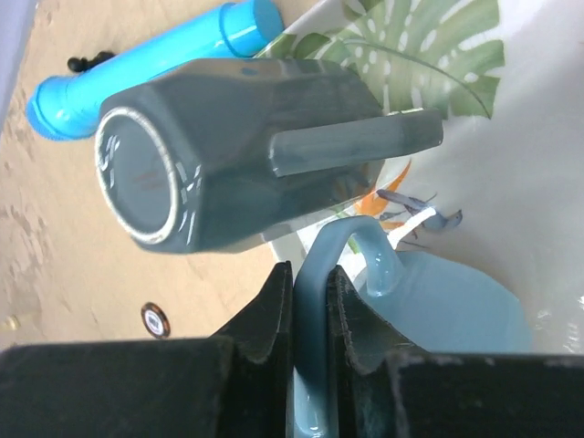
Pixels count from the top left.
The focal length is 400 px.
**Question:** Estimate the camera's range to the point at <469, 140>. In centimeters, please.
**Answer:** about 17.2 cm

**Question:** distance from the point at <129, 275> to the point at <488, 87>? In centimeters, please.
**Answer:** about 35.2 cm

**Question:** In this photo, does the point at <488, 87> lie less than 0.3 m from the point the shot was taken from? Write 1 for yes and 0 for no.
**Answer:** 1

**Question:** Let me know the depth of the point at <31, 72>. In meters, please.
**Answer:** about 0.389 m

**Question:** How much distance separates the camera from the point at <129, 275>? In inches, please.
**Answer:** about 15.5 in

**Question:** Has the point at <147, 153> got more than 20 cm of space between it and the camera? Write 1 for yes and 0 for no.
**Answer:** 0

